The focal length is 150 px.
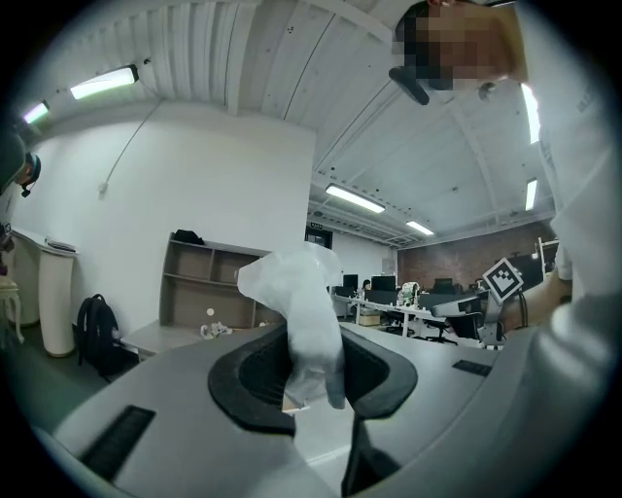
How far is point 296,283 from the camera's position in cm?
9.6

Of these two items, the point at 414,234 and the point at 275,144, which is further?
the point at 414,234

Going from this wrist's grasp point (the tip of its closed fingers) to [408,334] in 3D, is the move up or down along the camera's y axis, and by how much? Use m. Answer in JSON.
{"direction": "down", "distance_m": 1.807}

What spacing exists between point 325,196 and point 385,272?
368.2 cm

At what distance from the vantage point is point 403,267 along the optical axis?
15.963ft

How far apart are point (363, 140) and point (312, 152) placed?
2.522ft

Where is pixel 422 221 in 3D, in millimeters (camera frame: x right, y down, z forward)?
(3128, -739, 3459)

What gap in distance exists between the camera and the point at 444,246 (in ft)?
11.913

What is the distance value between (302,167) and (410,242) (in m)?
5.062

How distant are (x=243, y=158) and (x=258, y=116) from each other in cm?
69.0

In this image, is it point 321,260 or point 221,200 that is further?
point 221,200

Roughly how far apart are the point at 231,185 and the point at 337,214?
2.753 metres

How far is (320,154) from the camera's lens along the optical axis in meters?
1.932

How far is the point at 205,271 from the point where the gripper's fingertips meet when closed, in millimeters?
1057

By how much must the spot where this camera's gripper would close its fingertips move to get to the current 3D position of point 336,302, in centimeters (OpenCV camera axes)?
(77.4, 160.1, 403.5)

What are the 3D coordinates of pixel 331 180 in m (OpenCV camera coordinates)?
(0.381, -1.200, 2.442)

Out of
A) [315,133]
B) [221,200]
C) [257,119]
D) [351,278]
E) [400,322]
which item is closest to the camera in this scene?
[221,200]

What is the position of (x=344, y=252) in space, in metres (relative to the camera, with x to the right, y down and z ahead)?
(1.083, 0.152, 4.553)

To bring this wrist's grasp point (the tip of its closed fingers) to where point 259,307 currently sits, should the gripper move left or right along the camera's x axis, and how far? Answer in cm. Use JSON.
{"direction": "left", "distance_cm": 38.6}

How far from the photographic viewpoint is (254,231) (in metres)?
1.074

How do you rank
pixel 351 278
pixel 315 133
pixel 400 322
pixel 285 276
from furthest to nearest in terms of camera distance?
pixel 351 278, pixel 400 322, pixel 315 133, pixel 285 276

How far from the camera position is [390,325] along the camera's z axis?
296.3 centimetres

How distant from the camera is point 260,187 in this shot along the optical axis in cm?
114.5

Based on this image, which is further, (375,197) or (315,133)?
(375,197)

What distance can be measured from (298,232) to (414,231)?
14.719ft

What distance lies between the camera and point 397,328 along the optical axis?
2.823 meters

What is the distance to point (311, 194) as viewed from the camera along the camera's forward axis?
9.705ft
